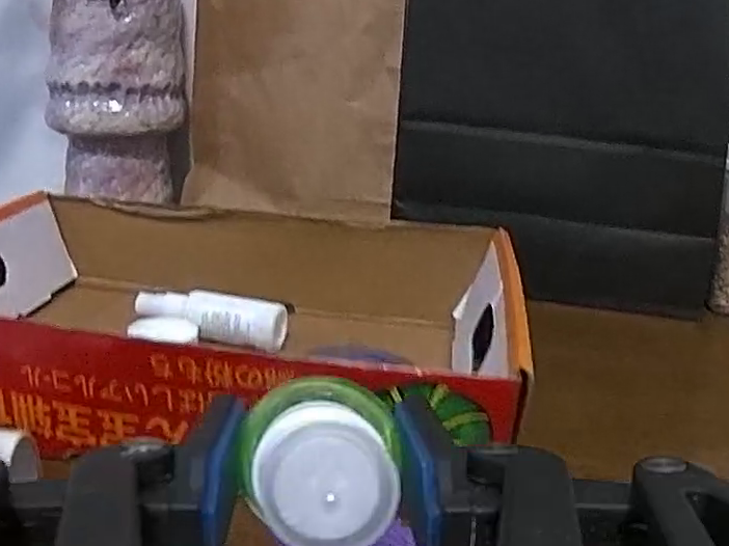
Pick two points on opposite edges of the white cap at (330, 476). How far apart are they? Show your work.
Actual size ≈ 2.5 cm
Endpoints: (260, 515), (385, 446)
Apparent size = √((385 − 260)² + (515 − 446)²) = 143 px
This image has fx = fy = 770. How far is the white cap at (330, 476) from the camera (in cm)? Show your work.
Distance from the camera = focal length × actual size / apparent size = 770 × 2.5 / 143 = 13.5 cm
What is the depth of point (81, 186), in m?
0.704
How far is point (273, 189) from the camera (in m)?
0.683
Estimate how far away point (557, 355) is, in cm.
48.4
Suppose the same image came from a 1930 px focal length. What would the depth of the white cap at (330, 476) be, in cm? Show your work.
Distance from the camera = focal length × actual size / apparent size = 1930 × 2.5 / 143 = 33.7 cm
